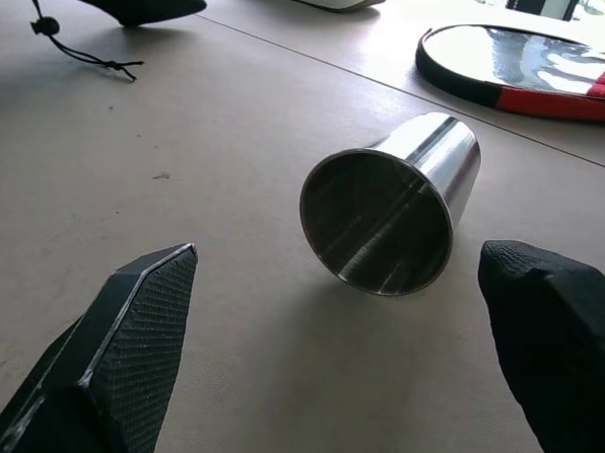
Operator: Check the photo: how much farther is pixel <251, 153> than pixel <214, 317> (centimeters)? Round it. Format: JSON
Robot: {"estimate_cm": 9}
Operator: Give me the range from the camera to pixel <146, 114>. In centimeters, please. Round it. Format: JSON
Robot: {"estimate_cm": 28}
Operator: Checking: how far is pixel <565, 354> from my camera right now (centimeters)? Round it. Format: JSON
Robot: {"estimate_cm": 6}
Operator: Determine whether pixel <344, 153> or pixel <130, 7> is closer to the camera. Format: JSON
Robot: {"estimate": "pixel <344, 153>"}
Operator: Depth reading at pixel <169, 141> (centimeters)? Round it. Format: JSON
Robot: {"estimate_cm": 25}
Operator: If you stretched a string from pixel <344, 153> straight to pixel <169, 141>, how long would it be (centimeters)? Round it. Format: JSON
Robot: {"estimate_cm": 15}
